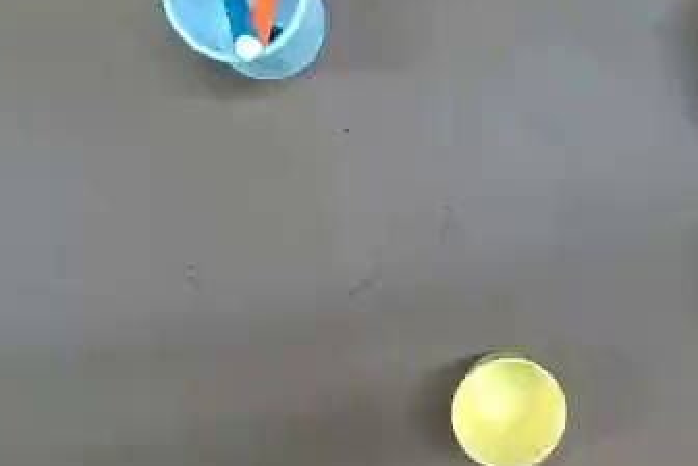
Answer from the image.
The width across the yellow cup at 507,410 works out to 8 cm.
